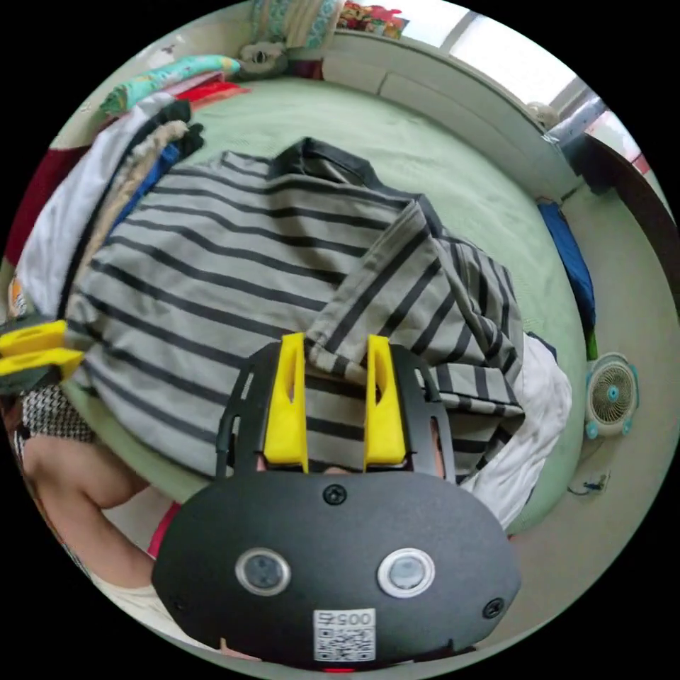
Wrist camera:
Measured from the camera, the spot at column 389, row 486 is 4.7 centimetres away.
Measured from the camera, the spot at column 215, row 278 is 16.7 centimetres away.
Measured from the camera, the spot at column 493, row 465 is 16.8 centimetres away.
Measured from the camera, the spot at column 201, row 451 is 13.3 centimetres away.
